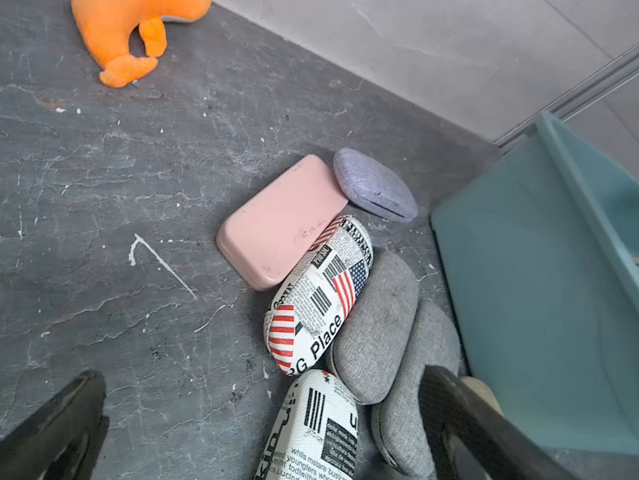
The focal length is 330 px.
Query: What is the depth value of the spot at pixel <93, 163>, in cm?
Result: 24.6 centimetres from the camera.
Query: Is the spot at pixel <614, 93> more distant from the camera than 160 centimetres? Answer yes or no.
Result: No
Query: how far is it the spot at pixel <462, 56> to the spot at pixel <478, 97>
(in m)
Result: About 0.123 metres, straight-line.
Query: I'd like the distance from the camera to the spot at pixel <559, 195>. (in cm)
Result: About 36.2 centimetres from the camera.
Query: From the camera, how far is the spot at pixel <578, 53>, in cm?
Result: Looks like 68.4 centimetres.
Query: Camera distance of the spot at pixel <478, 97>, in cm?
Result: It's about 74.0 centimetres away.
